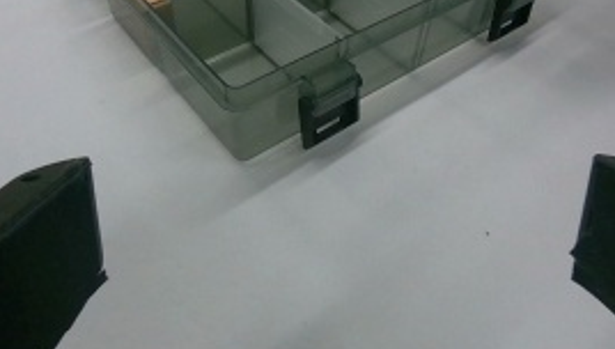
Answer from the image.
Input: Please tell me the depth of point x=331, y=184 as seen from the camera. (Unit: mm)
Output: 193 millimeters
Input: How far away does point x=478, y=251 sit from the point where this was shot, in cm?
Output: 17.8 centimeters
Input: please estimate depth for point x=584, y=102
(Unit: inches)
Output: 9.1 inches
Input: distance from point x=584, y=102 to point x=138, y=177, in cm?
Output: 20.0 centimeters
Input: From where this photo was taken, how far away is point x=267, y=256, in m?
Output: 0.173 meters
